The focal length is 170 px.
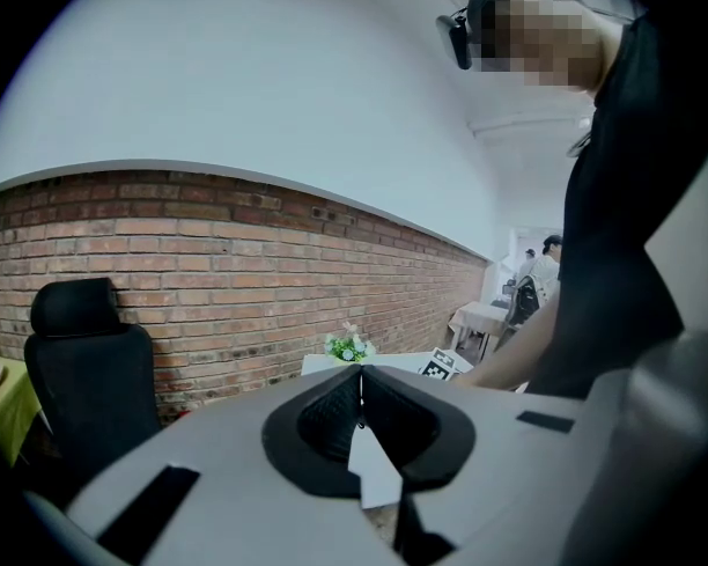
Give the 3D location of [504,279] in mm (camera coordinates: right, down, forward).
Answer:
(3646, -74, 3432)

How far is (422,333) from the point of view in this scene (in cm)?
151.4

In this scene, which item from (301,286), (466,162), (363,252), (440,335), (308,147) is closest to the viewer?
(308,147)

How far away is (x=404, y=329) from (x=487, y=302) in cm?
251.0

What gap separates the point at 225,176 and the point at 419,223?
95.5 cm

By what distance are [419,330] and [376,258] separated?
2.817ft

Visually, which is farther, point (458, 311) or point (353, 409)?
point (458, 311)

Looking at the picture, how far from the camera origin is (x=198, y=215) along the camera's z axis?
0.445 m

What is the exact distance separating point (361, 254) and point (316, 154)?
51.3 cm

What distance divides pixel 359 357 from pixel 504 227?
3456 mm

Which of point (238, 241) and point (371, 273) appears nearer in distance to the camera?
point (238, 241)

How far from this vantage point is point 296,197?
0.641m

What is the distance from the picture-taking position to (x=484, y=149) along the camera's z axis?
166.8cm

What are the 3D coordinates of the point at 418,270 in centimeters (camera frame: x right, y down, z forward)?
(48.4, -9.6, 126.5)

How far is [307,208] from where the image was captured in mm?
678

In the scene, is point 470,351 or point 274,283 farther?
point 470,351

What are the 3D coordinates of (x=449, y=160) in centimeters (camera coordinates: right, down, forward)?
(73.7, -95.1, 108.0)

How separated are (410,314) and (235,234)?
4.002 ft

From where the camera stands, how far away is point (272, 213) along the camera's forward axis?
23.59 inches

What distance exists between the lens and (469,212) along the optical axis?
1.443m

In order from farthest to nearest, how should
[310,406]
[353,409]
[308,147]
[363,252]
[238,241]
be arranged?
[363,252], [238,241], [308,147], [353,409], [310,406]

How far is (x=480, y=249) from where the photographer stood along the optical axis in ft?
6.114

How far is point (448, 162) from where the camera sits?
1072mm
